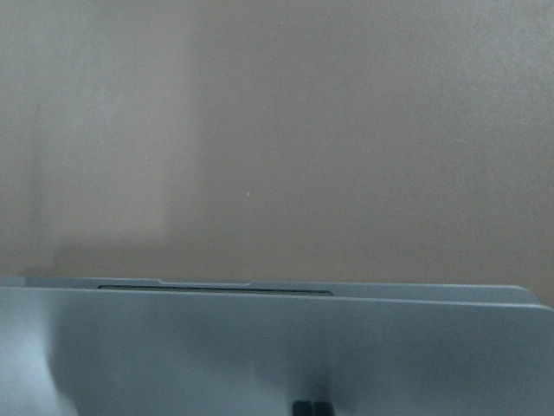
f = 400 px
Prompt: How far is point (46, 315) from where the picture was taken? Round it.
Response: 9 inches

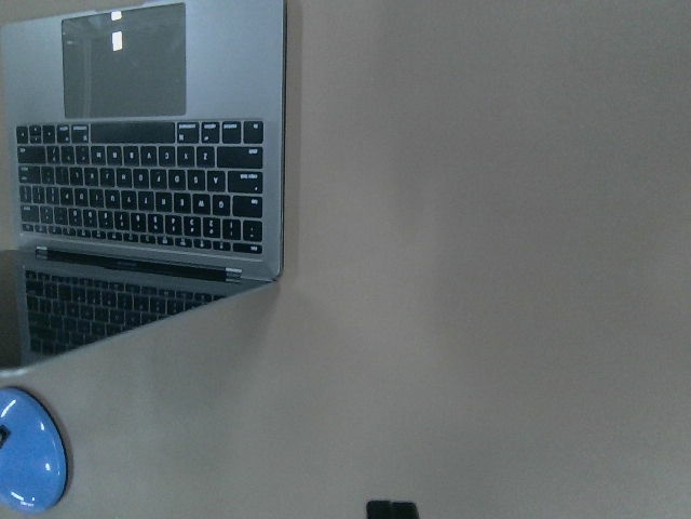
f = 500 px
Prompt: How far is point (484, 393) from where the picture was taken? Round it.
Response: 13 inches

